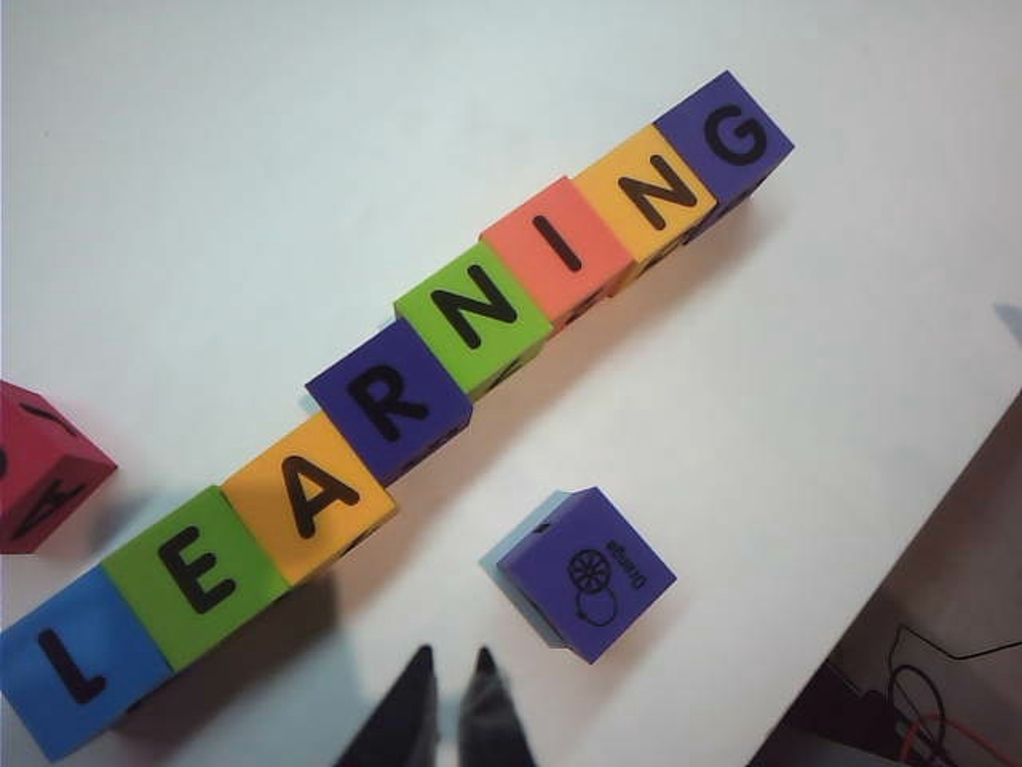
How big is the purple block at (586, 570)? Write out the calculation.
True size ≈ 5.4 cm
Edges: (542, 523), (633, 621)
Size in pixels = √((633 − 542)² + (621 − 523)²) = 134 px
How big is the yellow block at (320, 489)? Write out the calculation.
True size ≈ 4.9 cm
Edges: (256, 537), (360, 460)
Size in pixels = √((360 − 256)² + (537 − 460)²) = 129 px
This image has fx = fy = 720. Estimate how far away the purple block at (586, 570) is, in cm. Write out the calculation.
Depth = focal length × true size / size in pixels = 720 × 5.4 / 134 = 29.0 cm
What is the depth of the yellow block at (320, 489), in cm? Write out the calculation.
Depth = focal length × true size / size in pixels = 720 × 4.9 / 129 = 27.3 cm
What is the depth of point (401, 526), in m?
0.341
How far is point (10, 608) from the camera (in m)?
0.314
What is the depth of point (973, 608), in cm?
115.7
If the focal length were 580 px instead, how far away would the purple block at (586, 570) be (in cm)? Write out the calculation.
Depth = focal length × true size / size in pixels = 580 × 5.4 / 134 = 23.4 cm
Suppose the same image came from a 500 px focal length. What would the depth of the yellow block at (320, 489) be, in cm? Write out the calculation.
Depth = focal length × true size / size in pixels = 500 × 4.9 / 129 = 19.0 cm
